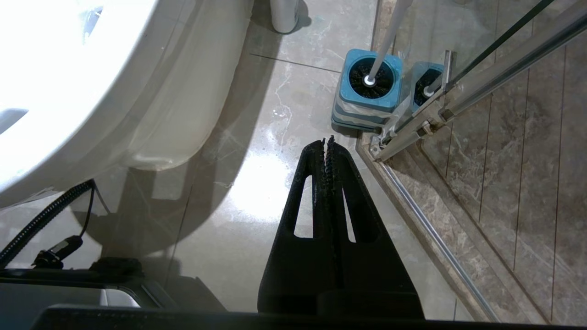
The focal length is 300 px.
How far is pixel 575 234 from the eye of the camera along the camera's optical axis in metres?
0.642

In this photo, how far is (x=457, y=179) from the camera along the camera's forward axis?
0.635 m

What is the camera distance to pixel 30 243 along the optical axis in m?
0.626

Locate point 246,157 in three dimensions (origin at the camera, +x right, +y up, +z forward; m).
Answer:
(-0.104, 0.022, 0.660)

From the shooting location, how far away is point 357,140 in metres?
0.667

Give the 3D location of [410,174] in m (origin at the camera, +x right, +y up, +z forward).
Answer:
(0.242, -0.014, 0.609)

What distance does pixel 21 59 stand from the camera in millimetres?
416

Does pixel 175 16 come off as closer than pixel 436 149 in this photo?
Yes

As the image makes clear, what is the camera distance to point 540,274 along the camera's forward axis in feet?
2.035

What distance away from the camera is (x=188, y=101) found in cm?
54.5

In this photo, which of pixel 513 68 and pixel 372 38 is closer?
pixel 513 68

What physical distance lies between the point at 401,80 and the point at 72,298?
57.9cm

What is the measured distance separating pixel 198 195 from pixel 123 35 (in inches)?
16.54

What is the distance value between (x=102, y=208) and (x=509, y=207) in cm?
88.2

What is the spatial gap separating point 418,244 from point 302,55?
0.506 m

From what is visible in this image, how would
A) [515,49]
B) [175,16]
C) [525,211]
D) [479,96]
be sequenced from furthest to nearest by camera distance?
[525,211], [175,16], [479,96], [515,49]

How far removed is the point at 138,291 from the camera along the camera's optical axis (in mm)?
386
